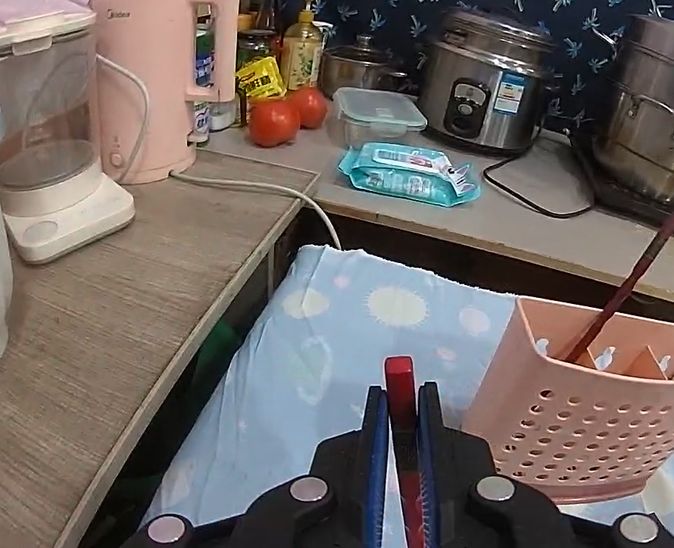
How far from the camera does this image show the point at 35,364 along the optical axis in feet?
0.993

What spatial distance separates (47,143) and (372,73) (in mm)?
716

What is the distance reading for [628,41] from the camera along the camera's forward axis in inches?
24.93

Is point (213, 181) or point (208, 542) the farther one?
point (213, 181)

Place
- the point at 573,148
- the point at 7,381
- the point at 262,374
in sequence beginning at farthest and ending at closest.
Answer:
the point at 573,148 > the point at 262,374 > the point at 7,381

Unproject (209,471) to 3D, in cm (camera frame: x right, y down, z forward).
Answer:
(-9.4, 13.8, 30.2)

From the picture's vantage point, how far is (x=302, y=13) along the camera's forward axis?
0.854 metres

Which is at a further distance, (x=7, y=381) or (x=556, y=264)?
(x=556, y=264)

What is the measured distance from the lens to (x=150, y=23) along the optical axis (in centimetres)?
43.6

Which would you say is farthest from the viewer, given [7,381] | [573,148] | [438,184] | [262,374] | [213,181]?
[573,148]

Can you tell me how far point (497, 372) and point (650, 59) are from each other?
26.39 inches

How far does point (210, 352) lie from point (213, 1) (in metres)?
0.385

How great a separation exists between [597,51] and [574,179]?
363 mm

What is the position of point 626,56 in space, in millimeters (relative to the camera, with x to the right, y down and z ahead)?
(497, -391, 640)

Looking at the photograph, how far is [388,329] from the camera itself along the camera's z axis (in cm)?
44.1

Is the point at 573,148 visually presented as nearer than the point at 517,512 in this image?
No

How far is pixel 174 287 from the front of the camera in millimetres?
397

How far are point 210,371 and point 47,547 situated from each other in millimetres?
225

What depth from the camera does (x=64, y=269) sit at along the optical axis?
0.394 m

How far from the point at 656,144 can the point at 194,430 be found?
785 millimetres

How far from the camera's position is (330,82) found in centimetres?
96.5

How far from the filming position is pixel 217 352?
1.384 ft

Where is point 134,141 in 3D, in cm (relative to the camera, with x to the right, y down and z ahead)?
(-24.7, -15.6, 50.7)
